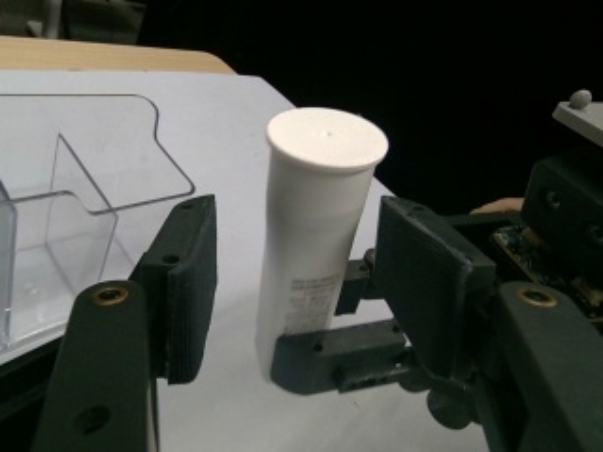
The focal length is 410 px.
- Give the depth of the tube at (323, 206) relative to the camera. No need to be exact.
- Roughly 4 inches
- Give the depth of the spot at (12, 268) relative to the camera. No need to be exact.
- Roughly 6 inches
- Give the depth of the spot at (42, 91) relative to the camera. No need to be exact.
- Roughly 13 inches
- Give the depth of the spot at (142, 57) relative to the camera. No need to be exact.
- Roughly 19 inches
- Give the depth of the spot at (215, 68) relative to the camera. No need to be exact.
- Roughly 23 inches
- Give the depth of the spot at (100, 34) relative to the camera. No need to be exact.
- Roughly 67 inches
